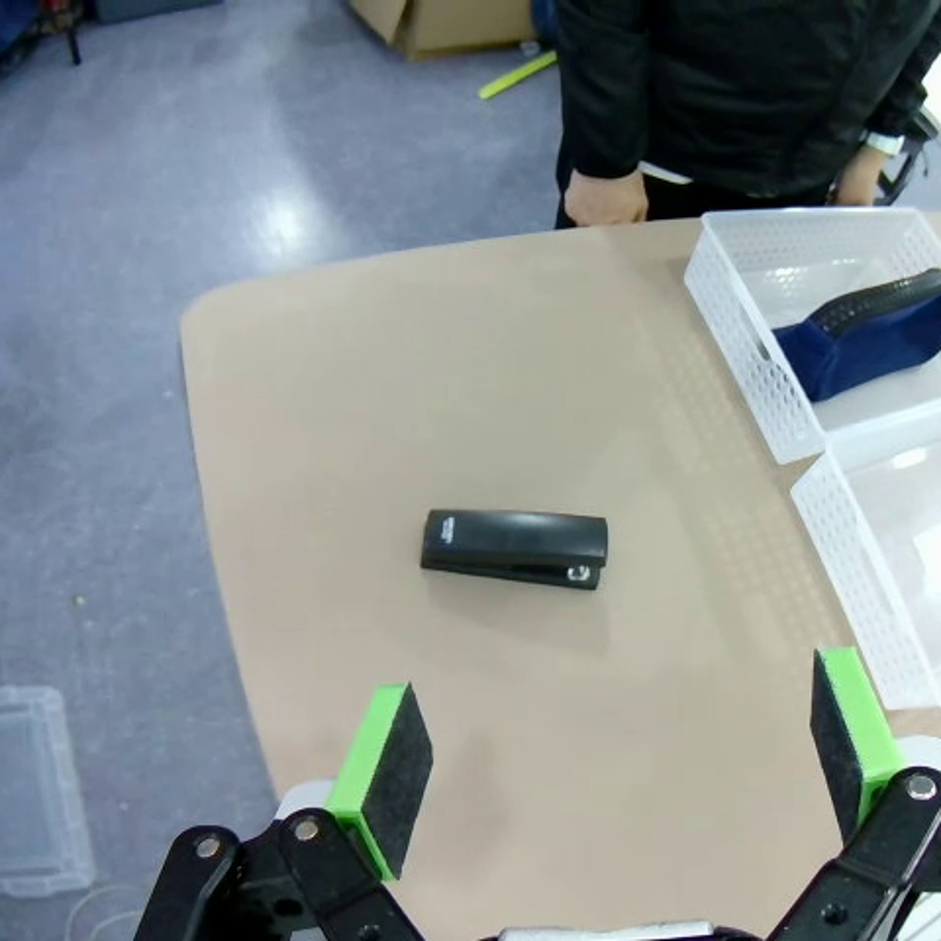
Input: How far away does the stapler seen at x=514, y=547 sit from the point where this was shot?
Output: Estimated at 42.7 cm.
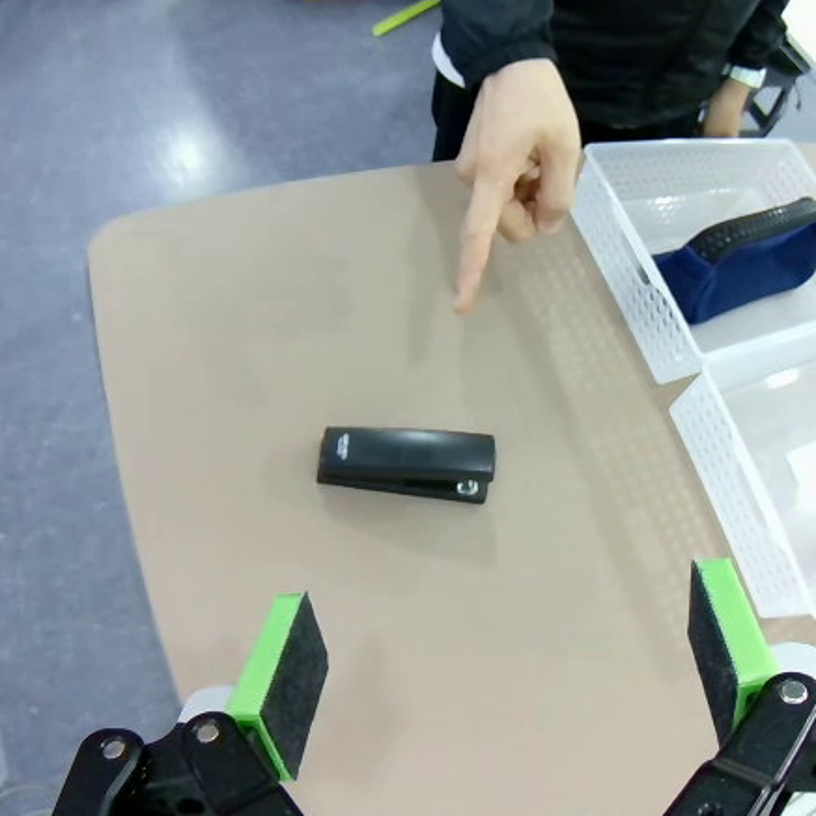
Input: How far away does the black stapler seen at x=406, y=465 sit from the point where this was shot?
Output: Estimated at 42.6 cm.
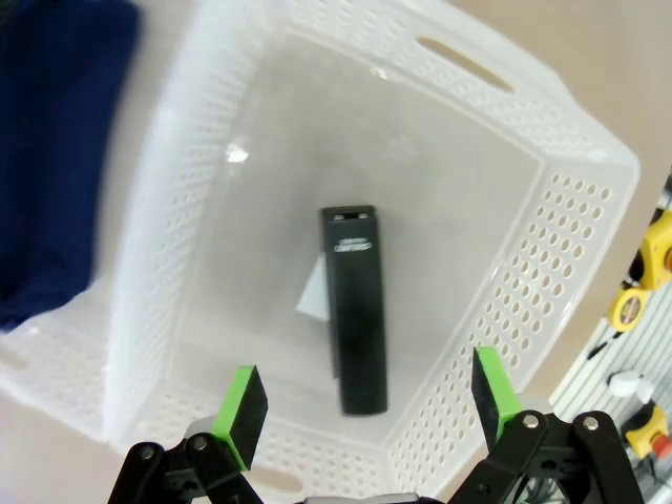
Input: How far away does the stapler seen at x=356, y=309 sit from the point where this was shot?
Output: Estimated at 19.8 cm.
